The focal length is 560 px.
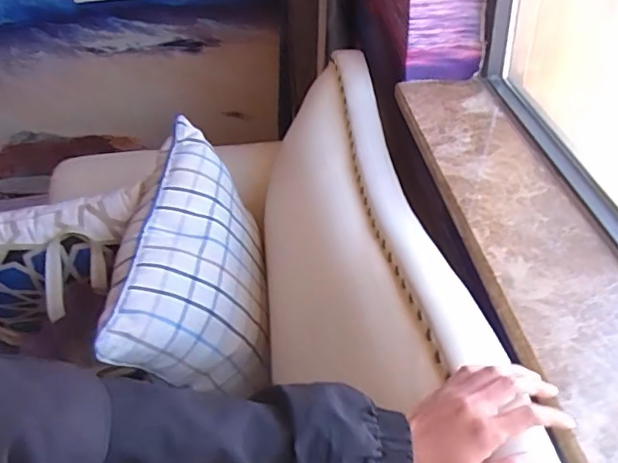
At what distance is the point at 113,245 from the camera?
995mm

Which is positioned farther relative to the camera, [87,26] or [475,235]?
[87,26]

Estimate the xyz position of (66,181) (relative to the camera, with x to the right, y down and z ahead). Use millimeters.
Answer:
(-547, -115, 1280)

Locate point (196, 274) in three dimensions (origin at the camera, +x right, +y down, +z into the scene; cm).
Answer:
(-16.8, 6.2, 85.7)

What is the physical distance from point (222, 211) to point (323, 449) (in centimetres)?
58.9

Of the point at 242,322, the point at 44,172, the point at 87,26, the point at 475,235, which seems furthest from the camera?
the point at 44,172

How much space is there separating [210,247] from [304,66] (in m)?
0.92

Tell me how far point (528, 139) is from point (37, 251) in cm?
83.2

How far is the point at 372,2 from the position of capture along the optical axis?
1100 mm

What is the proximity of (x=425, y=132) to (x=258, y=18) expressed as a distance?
3.226 ft

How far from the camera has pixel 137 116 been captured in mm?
1853

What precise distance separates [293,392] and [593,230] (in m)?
0.47

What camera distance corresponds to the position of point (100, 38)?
1.70m

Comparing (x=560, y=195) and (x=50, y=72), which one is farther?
(x=50, y=72)

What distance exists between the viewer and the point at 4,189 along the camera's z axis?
1.93 metres

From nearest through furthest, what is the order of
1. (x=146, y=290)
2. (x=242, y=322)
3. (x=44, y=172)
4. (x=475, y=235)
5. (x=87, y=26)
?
(x=475, y=235) < (x=146, y=290) < (x=242, y=322) < (x=87, y=26) < (x=44, y=172)

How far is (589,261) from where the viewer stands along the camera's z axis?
0.66 metres

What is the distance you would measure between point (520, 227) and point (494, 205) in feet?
0.17

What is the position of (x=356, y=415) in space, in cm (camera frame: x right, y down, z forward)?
(3.7, 14.1, 44.5)

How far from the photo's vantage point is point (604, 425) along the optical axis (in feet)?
1.70

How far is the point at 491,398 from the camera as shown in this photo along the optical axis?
462mm

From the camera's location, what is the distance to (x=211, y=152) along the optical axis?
1.01 m

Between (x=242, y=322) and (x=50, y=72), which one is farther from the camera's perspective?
(x=50, y=72)
